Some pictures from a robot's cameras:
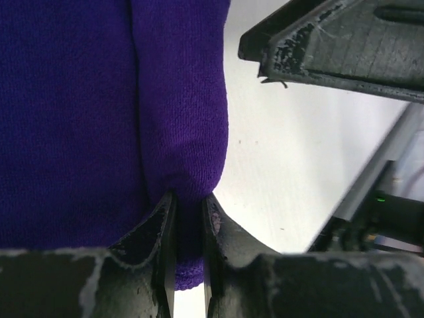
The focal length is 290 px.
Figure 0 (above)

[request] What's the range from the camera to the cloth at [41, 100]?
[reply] 104 millimetres
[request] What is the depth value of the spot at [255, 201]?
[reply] 236 millimetres
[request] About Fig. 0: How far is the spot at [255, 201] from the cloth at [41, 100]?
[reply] 176 millimetres
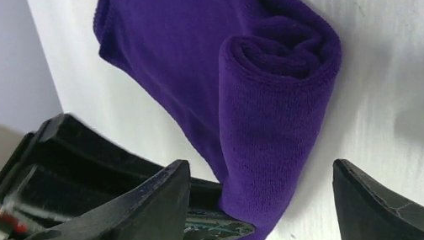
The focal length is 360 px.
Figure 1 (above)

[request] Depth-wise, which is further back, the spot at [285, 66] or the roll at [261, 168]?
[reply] the roll at [261, 168]
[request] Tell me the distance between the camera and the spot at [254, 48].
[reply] 161 millimetres
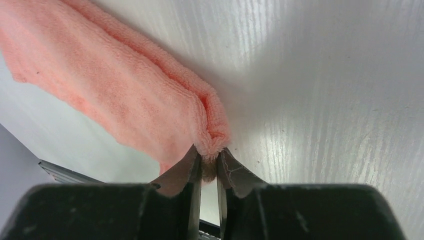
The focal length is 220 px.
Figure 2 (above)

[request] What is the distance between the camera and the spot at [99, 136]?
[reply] 288 millimetres
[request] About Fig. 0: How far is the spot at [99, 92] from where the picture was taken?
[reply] 124 millimetres
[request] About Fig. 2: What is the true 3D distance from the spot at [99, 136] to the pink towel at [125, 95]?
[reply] 145 millimetres
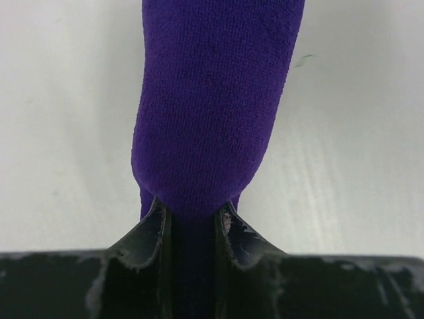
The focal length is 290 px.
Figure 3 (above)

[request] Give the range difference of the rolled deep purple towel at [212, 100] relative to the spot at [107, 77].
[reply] -63 millimetres
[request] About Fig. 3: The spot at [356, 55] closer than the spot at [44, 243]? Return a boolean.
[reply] true
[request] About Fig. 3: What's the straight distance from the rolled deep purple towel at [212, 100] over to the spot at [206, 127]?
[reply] 9 millimetres
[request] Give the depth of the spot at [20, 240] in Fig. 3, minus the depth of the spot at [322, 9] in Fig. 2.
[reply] 87 millimetres
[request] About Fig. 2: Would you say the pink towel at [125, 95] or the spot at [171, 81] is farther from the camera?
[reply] the pink towel at [125, 95]
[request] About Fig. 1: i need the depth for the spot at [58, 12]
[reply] 501 millimetres
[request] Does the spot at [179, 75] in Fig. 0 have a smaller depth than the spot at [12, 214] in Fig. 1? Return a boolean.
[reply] true
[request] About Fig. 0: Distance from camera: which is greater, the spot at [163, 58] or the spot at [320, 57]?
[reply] the spot at [163, 58]
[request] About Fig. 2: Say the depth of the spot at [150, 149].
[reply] 207 millimetres
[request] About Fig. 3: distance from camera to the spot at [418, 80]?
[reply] 154 millimetres
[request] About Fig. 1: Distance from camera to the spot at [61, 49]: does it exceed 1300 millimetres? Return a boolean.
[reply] false
